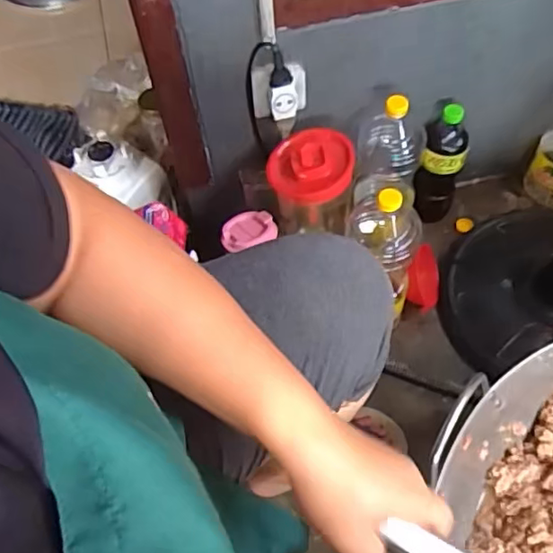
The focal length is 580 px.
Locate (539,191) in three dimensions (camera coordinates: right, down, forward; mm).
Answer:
(498, -159, 1102)

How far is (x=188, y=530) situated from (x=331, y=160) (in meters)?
0.672

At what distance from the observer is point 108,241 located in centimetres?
35.8

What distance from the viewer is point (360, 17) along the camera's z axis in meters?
0.801

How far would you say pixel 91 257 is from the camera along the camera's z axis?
352mm

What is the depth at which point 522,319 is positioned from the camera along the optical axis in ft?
3.055

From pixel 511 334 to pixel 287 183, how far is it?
0.441m

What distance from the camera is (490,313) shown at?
3.132 ft

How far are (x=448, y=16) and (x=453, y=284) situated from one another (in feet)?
1.352

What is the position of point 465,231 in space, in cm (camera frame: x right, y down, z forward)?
(34.9, -8.2, 107.4)

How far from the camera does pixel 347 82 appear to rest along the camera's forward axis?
0.875 m

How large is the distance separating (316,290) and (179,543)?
9.78 inches

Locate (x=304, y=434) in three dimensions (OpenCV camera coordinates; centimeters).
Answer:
(1.7, 9.6, 34.7)

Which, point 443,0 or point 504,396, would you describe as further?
point 443,0

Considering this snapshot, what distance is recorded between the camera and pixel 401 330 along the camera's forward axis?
985 millimetres

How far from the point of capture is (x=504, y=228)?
104.6 centimetres

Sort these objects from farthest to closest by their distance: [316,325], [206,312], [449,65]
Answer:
[449,65]
[316,325]
[206,312]

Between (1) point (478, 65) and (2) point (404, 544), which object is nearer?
(2) point (404, 544)

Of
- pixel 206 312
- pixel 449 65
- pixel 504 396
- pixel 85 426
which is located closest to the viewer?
pixel 85 426

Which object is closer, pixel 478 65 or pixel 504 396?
pixel 504 396

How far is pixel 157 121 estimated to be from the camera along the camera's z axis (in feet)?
3.397

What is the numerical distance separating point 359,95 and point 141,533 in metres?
0.790

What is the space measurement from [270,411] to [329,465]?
48mm
